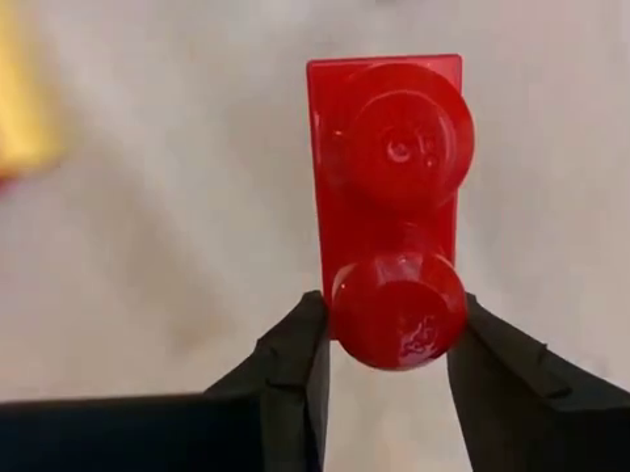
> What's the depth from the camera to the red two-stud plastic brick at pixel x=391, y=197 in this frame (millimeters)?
about 81 mm
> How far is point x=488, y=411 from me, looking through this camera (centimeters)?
about 7.2 cm
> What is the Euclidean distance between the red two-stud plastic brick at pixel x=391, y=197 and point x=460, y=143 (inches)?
about 0.7 in
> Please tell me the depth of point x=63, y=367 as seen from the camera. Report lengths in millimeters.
about 273 mm
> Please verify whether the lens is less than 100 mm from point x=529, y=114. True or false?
false
